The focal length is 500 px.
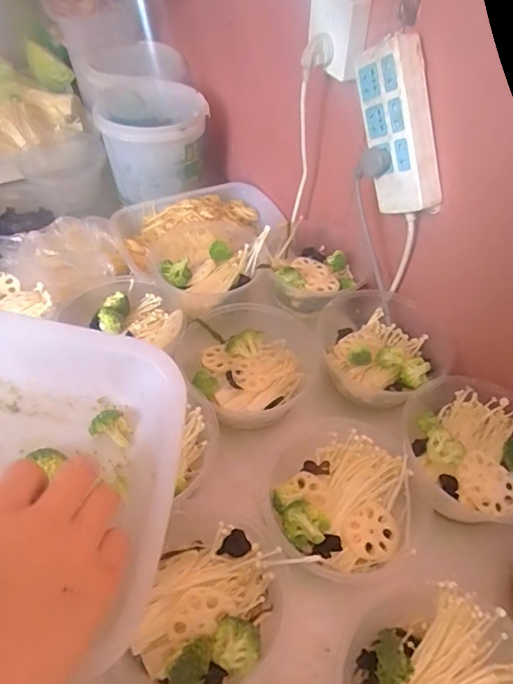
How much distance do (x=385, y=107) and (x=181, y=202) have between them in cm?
46.2

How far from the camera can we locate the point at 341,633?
1.507ft

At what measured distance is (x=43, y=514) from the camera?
0.27m

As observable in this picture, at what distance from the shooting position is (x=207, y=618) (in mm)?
425

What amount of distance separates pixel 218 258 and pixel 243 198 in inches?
11.26

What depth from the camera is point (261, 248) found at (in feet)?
2.31

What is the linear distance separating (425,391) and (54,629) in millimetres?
442

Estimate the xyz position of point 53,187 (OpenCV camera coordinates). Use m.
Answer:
(-0.412, -0.314, 1.009)

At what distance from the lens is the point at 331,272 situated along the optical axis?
73.1 centimetres

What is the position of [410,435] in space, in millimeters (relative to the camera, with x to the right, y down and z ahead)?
(172, 105, 553)

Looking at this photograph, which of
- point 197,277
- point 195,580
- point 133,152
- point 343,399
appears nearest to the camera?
point 195,580

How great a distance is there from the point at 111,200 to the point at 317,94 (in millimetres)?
514

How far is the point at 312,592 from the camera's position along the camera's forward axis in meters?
0.47

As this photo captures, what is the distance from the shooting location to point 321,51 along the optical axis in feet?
2.05

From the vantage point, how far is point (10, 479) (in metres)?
0.29

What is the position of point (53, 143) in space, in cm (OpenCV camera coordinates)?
(-44.7, -43.7, 109.0)

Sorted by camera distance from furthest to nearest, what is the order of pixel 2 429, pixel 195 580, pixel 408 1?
pixel 408 1 → pixel 195 580 → pixel 2 429

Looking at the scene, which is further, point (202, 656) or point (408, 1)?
point (408, 1)

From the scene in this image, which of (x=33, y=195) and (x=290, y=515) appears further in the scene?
(x=33, y=195)

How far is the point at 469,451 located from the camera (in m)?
0.53

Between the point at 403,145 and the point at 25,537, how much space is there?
51.8 cm

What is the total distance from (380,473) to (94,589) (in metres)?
0.32
